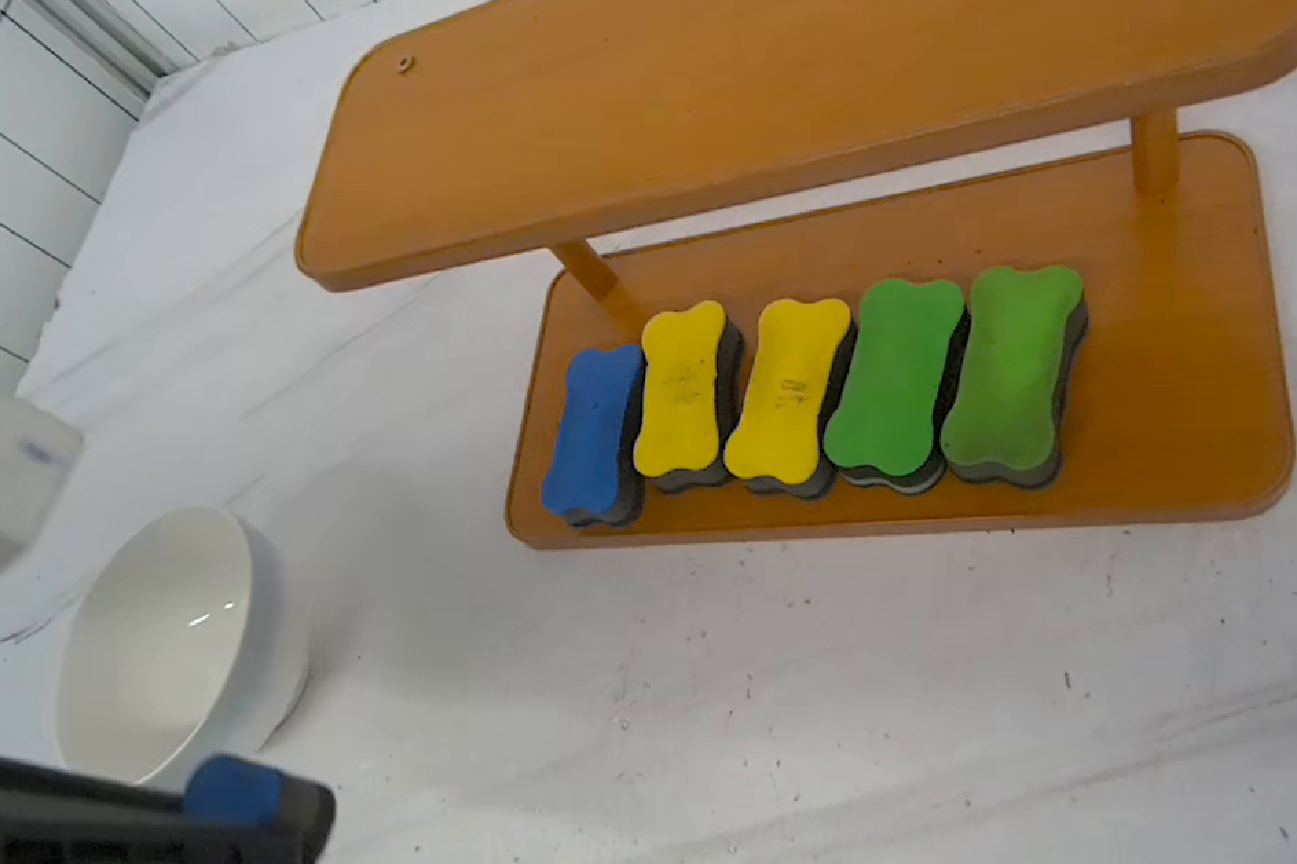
What distance is there between the blue eraser located at (590,489) and the green eraser located at (1003,425)? [centimeters] Number only. -> 16.1
How long is the green eraser located at (1003,425) please? [centimeters] Number only. -> 7.1
Jaw opening for the green eraser located at (1003,425)? [centimeters] Number only. -> 3.3
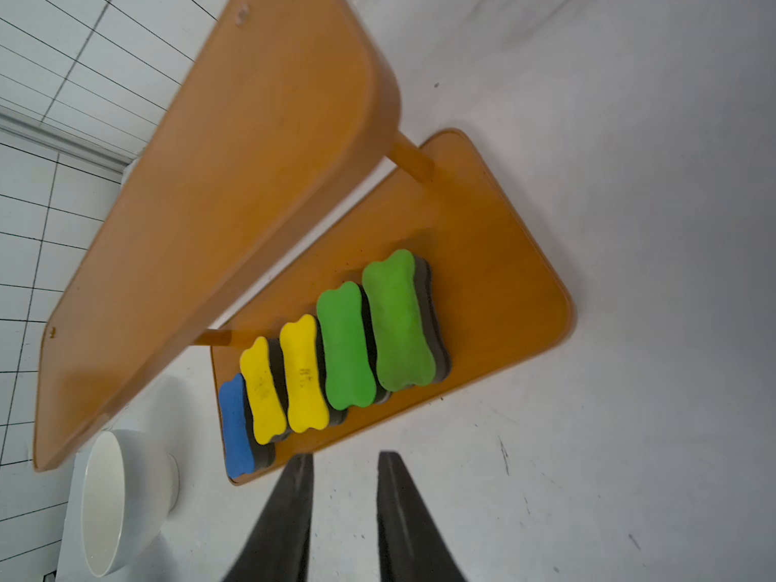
What distance is there between the blue eraser located at (250,456) and the green eraser located at (413,356)? [centimeters] Number only. -> 15.8
